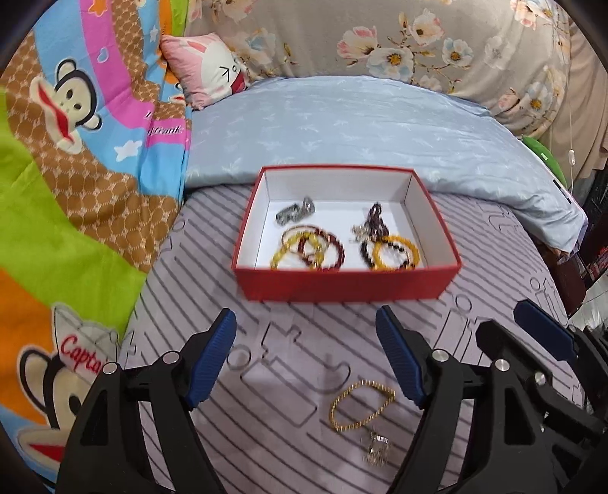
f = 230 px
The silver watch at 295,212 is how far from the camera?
Looks like 34.1 cm.
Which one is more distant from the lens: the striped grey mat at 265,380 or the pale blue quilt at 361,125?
The pale blue quilt is the farther one.
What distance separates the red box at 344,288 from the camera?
22.1 cm, roughly.
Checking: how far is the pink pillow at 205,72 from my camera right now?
60.1 cm or so.
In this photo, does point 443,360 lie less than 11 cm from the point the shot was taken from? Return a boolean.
True
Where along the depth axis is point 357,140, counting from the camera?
43.8 cm, roughly.
